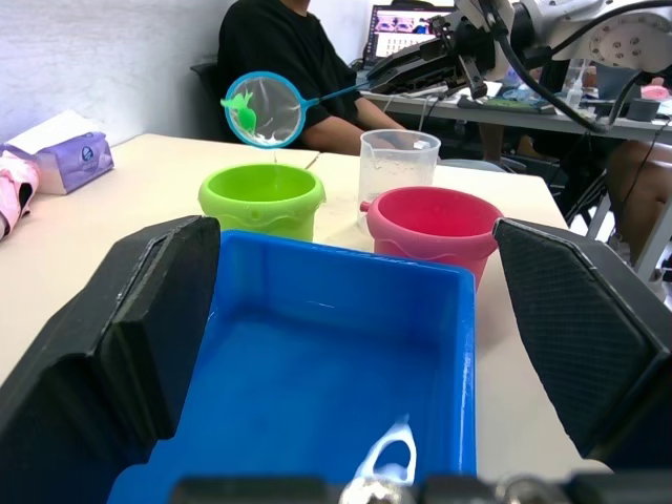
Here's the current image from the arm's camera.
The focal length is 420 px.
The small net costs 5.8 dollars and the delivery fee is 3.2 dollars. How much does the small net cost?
The small net costs 5.8 dollars.
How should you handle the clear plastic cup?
Grip it gently around its sides and keep it upright, so the thin plastic isn't squashed and anything inside doesn't spill.
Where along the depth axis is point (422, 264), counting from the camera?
28.2 centimetres
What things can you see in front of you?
I can see a blue tray, a green bucket, a pink bucket, a clear plastic cup, a small blue net, a purple tissue pack and a person sitting behind the table.
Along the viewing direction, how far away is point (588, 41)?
35.0 centimetres
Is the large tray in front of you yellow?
No, it's blue.
